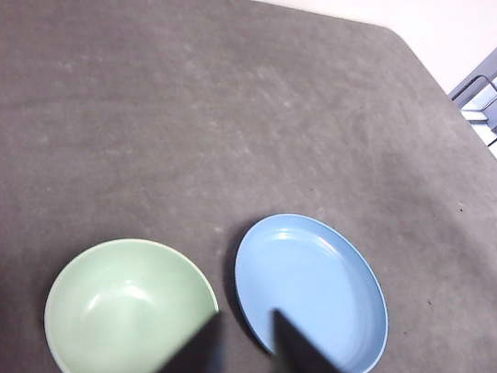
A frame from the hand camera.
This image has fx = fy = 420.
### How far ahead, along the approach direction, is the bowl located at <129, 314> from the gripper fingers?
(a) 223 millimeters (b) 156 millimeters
(a) 223 millimeters

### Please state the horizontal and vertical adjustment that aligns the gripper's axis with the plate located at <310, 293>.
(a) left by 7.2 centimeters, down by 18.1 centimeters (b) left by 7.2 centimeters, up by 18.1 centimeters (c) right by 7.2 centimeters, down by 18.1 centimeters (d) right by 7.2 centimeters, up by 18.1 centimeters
(c) right by 7.2 centimeters, down by 18.1 centimeters

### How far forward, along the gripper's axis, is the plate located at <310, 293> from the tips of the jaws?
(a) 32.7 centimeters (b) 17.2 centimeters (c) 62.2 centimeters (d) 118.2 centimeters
(a) 32.7 centimeters

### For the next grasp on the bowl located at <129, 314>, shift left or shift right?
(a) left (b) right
(a) left

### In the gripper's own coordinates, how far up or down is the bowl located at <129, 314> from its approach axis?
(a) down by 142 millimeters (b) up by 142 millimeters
(a) down by 142 millimeters

